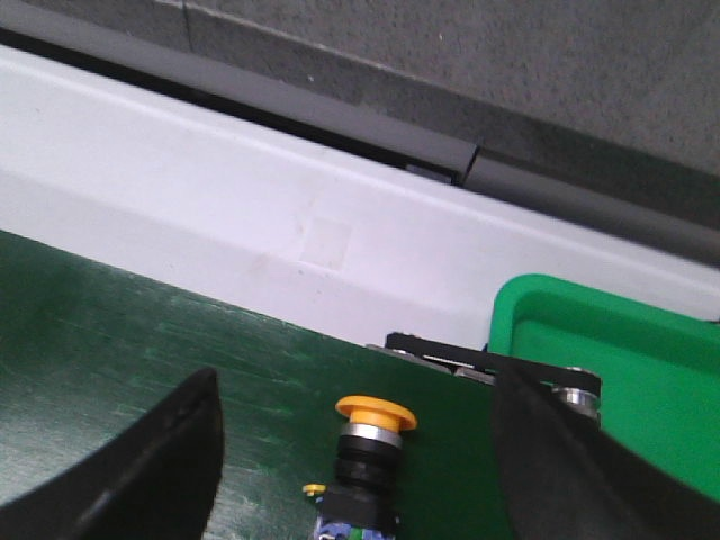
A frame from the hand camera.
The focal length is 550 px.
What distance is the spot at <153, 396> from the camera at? about 266 millimeters
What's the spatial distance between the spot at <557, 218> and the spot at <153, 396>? about 332 millimeters
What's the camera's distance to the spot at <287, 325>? about 292 millimeters
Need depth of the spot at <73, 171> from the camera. about 397 millimeters
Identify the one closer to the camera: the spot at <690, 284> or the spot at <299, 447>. the spot at <299, 447>
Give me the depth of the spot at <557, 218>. about 450 millimeters
